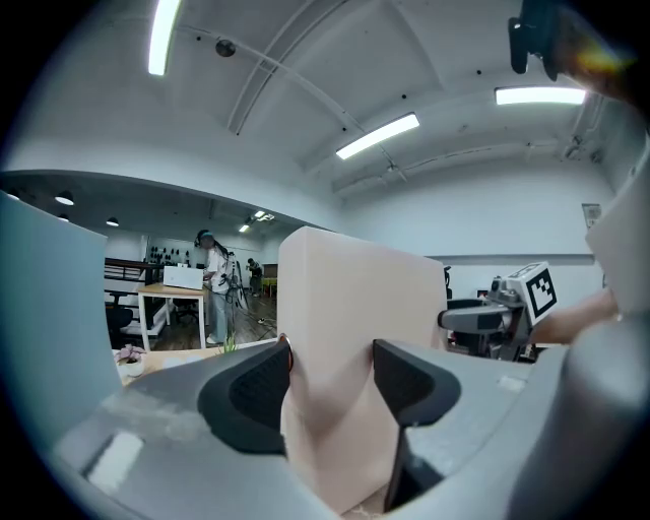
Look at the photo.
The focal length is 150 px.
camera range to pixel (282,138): 2.2 m
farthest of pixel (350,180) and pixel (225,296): Pixel (350,180)
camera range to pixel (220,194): 1.9 m
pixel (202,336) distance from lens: 1.4 m
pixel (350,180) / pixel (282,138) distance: 1.6 m
